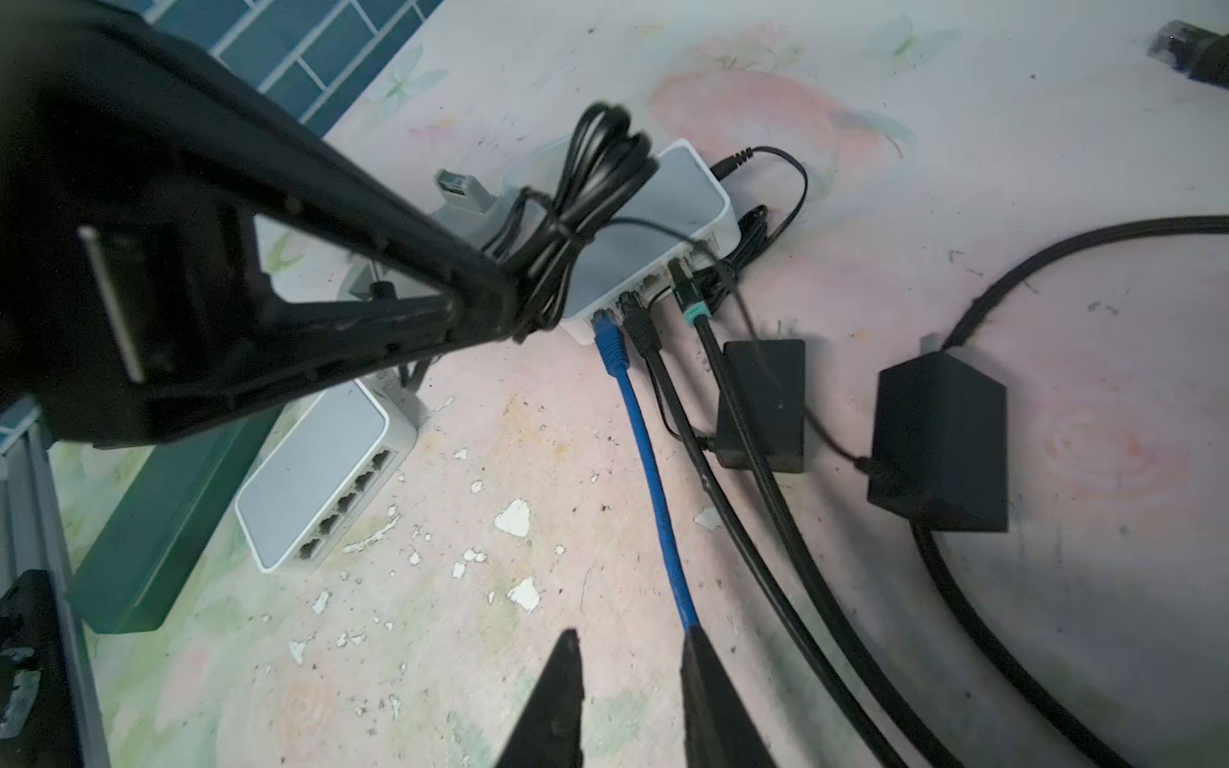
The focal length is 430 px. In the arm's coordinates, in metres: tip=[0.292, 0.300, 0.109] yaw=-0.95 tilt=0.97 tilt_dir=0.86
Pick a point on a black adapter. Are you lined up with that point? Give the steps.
Black adapter: at (941, 406)
Spot straight below the gripper: (700, 642)
Offset right in the image ≈ 0.094 m
Offset up in the image ≈ 0.064 m
Image right, in the arm's axes = (cos(yaw), sin(yaw)) = (cos(-0.95), sin(-0.95)) = (0.582, -0.813)
Image up, in the arm's axes = (-sin(yaw), cos(yaw)) = (0.813, 0.582)
Move = offset right * image right + offset up * image up = 0.094 * (0.582, -0.813) + 0.064 * (0.813, 0.582) = (0.107, -0.039) m
New position = tip + move = (0.292, 0.300) + (0.107, -0.039) = (0.399, 0.261) m
Distance to move = sqrt(0.107^2 + (-0.039)^2) = 0.114 m
Lined up (within 0.02 m)? 0.114 >= 0.02, so no
